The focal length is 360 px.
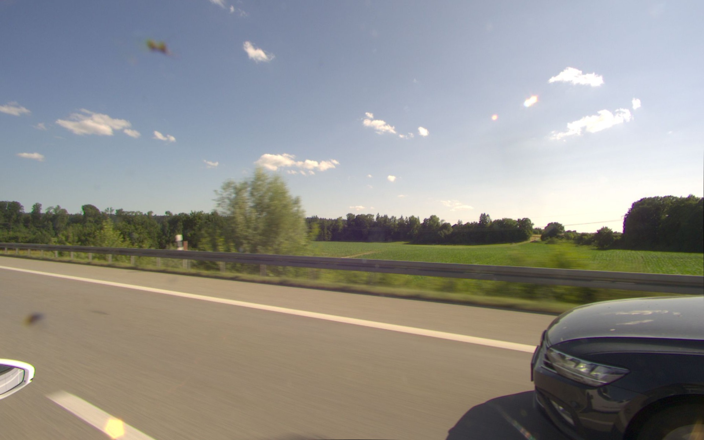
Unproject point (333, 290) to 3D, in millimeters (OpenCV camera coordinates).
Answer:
(-477, 1512, 8820)

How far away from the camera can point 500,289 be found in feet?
34.4

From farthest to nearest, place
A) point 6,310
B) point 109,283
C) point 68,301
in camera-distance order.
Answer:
point 109,283
point 68,301
point 6,310

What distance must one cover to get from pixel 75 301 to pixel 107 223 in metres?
21.6

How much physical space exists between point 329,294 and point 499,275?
12.2 feet

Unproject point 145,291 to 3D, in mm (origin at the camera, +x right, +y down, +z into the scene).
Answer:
(-5044, 1511, 8781)

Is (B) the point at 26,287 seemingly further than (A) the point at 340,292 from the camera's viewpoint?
Yes

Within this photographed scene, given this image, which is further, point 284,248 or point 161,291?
point 284,248

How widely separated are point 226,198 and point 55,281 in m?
9.51

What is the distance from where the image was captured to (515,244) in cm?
1062

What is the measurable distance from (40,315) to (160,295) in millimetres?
2211

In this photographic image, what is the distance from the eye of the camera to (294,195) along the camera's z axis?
20251mm

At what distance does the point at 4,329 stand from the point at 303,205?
15.1 m

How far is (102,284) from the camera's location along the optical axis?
9.77 m

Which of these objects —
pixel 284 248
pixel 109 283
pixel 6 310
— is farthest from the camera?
pixel 284 248

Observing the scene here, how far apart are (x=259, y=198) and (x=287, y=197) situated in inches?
61.1

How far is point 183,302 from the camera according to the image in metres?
7.40

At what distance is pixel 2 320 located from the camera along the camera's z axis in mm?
5950

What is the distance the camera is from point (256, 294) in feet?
27.5

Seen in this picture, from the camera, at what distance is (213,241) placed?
18.9m

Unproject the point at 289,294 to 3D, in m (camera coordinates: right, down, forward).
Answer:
(-1.45, 1.50, 8.29)

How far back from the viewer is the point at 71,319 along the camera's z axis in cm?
599

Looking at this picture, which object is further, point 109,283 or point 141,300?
point 109,283
